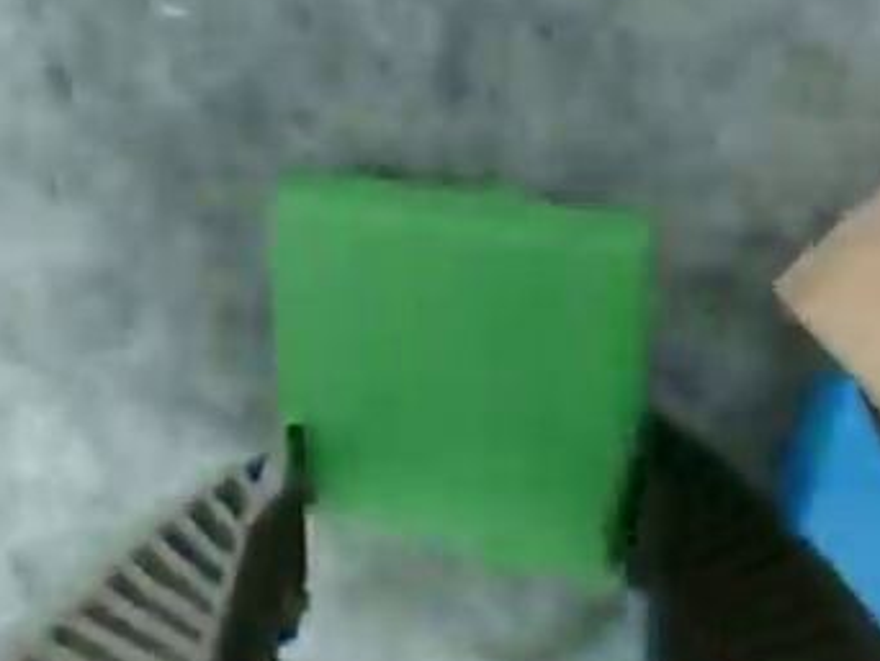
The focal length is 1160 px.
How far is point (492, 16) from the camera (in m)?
0.112
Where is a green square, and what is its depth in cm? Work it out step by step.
Position in the image: (464, 343)
Opposite edges: (276, 360), (645, 394)
Span in the image = sqrt((645 - 276)^2 + (394 - 360)^2) = 371 px
Actual span ≈ 3.5 cm
Distance from the camera = focal length * actual span / span in the image = 1160 * 3.5 / 371 = 10.9 cm
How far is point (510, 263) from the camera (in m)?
0.101
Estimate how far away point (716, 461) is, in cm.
11.3
